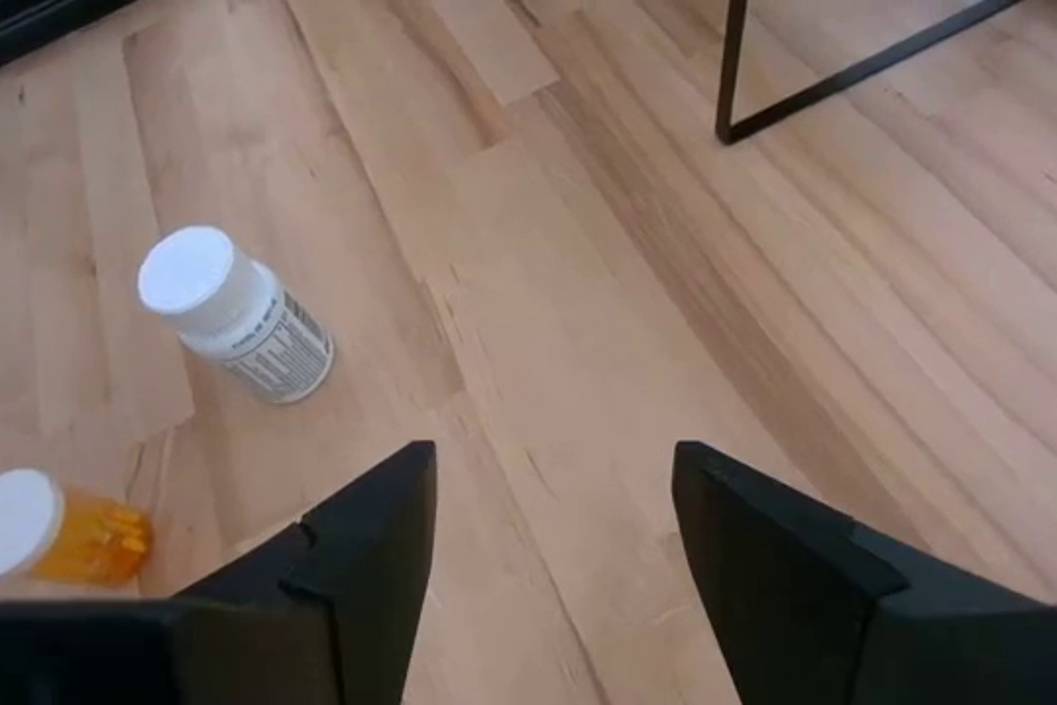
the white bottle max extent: 9.8 cm
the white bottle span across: 4.7 cm
